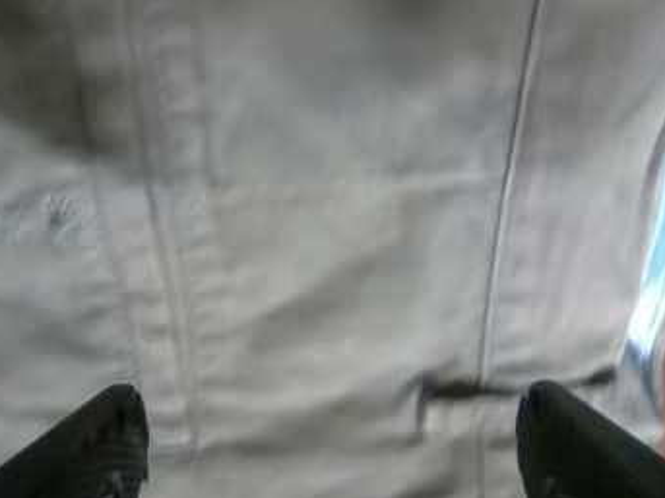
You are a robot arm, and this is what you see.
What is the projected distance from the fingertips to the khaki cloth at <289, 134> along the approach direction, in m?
0.063 metres.
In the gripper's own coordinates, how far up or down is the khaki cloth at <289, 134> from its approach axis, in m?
0.021 metres up.
